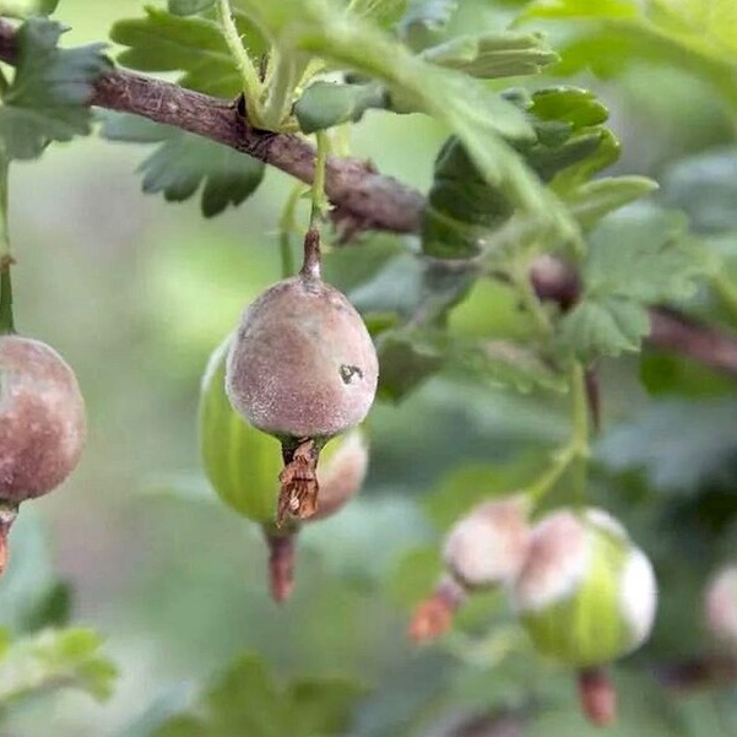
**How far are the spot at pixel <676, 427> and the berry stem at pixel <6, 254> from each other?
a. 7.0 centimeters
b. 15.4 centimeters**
b. 15.4 centimeters

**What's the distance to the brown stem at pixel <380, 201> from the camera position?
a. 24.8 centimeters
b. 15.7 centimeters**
a. 24.8 centimeters

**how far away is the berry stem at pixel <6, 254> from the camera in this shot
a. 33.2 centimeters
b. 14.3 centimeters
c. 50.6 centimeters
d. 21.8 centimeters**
d. 21.8 centimeters

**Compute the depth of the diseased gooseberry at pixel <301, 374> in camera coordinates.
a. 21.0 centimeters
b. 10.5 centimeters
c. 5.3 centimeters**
a. 21.0 centimeters

